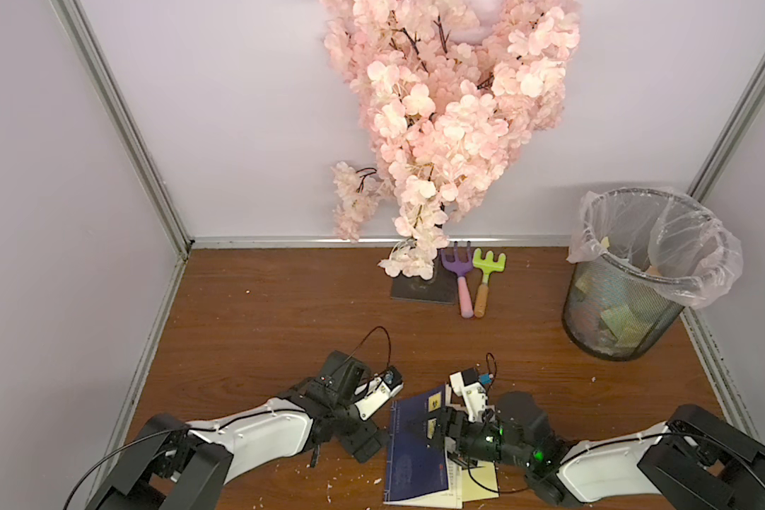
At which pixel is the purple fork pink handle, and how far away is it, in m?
(458, 266), 1.184 m
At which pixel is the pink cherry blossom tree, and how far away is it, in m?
(434, 111), 0.674 m
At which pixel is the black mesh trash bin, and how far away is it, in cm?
(640, 258), 103.3 cm
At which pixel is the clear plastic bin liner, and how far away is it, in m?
(665, 240), 0.957 m
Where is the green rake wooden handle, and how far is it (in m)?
(487, 264), 1.184 m
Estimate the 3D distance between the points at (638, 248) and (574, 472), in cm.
55.9
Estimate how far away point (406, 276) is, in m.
0.793
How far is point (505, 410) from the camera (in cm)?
71.3
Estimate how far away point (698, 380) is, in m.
1.001
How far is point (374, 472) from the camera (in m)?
0.887
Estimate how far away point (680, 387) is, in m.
0.986
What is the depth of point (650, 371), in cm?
101.9
